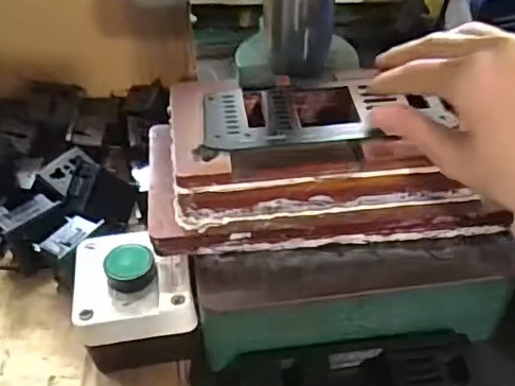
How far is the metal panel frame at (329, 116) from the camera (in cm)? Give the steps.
Edge pixels: (203, 127), (451, 112)
Physical span ≈ 14.6 cm
Apparent span = √((451 - 203)² + (127 - 112)²) = 248 px
Focal length ≈ 590 px
Distance = focal length × physical span / apparent span = 590 × 14.6 / 248 = 34.7 cm
